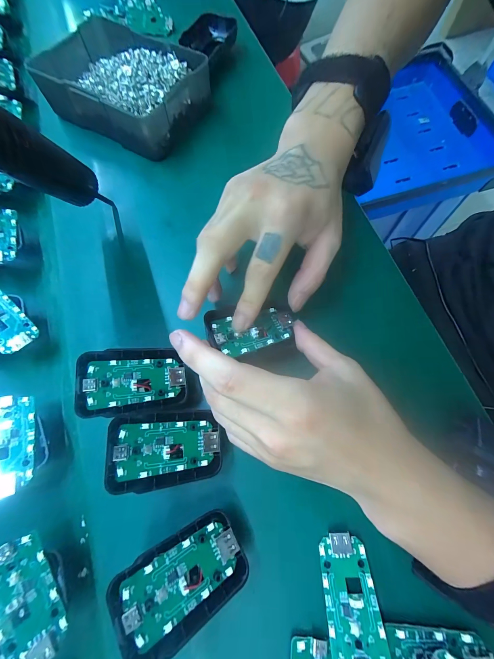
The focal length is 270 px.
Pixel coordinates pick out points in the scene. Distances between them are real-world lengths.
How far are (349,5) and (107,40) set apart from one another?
272mm

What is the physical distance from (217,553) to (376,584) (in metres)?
0.102

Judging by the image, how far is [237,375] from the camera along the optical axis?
13.6 centimetres

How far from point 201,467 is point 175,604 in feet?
0.219

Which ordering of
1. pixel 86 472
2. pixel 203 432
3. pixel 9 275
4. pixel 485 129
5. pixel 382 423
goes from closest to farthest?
1. pixel 382 423
2. pixel 203 432
3. pixel 86 472
4. pixel 9 275
5. pixel 485 129

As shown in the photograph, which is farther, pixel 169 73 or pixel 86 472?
pixel 169 73

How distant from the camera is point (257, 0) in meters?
0.623

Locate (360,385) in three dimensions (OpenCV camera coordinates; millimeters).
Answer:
(70, 35, 165)

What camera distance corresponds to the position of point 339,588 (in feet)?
0.547

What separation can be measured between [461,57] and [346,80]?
1445 millimetres

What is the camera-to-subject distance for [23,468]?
178mm

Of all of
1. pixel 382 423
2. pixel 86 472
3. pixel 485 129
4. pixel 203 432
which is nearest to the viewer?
pixel 382 423

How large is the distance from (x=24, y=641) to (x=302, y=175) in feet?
1.060

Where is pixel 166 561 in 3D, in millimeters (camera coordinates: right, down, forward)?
(-46, 133, 153)

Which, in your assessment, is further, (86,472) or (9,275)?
(9,275)

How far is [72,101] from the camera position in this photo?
0.918 ft

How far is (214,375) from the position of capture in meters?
0.137

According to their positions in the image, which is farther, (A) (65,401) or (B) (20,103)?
(B) (20,103)

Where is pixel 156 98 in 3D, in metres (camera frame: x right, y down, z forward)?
(-0.096, -0.243, 0.281)

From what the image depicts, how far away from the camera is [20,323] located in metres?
0.216

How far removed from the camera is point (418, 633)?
15.8cm

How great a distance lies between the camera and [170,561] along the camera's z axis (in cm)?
15.3

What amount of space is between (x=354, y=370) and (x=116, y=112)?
320mm
